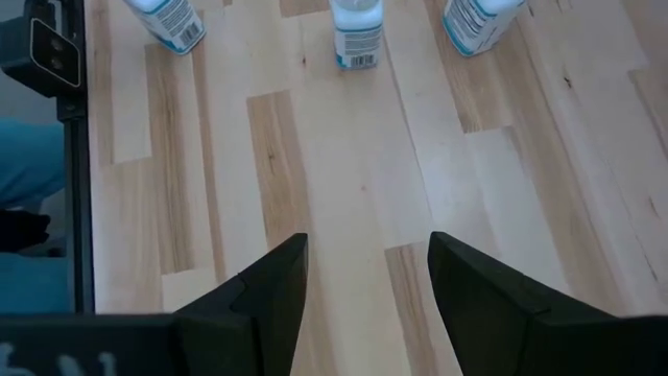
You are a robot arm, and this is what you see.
Suppose someone rolled the white bottle at column 353, row 37 directly at the small bottle at column 170, row 20. Would it head toward the right or left of the photo?

Left

Mirror the photo across its vertical centre line. From the small bottle at column 170, row 20, which way is the white bottle at column 353, row 37 now, left or right?

Left

